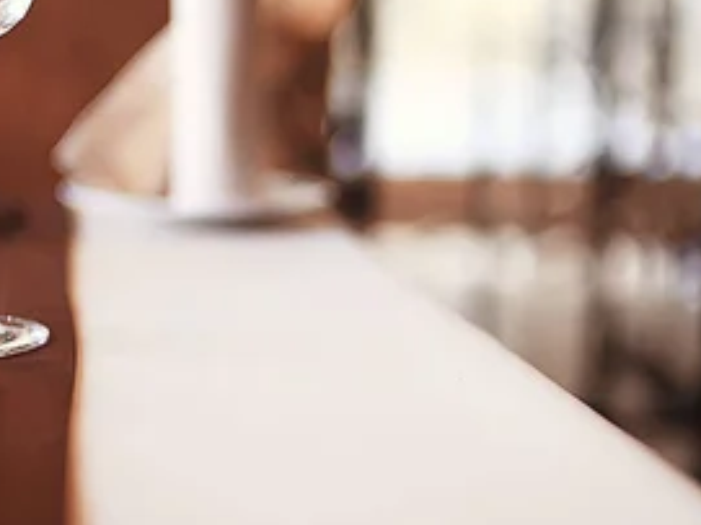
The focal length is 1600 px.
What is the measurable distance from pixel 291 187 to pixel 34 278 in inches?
11.8

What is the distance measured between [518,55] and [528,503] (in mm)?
6469

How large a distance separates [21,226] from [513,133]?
20.3ft

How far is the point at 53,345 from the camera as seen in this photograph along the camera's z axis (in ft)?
2.31

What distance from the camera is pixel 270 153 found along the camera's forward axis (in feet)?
4.59

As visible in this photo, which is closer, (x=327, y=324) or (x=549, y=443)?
(x=549, y=443)

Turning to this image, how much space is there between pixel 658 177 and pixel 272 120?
1.58m

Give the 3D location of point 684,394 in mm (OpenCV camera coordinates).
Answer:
(623, 246, 3015)

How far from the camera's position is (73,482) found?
1.69 ft

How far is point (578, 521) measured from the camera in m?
0.48

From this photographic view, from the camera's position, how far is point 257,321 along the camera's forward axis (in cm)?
75

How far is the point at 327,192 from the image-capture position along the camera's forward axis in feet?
3.73

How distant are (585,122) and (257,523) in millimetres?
6227

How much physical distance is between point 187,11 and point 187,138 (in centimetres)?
8

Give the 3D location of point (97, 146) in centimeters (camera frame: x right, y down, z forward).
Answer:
(-18, -8, 111)

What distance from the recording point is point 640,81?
20.9 feet

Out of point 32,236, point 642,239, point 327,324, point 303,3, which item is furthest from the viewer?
point 642,239

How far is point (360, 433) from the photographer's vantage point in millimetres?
568

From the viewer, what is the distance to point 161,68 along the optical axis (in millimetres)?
1159

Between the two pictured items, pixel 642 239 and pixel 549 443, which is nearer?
pixel 549 443

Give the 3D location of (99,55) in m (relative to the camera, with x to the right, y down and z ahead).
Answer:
(-0.27, -0.22, 1.68)

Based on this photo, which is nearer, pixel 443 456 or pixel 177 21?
pixel 443 456

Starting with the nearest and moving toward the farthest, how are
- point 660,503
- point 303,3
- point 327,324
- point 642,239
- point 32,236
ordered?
point 660,503
point 327,324
point 32,236
point 303,3
point 642,239
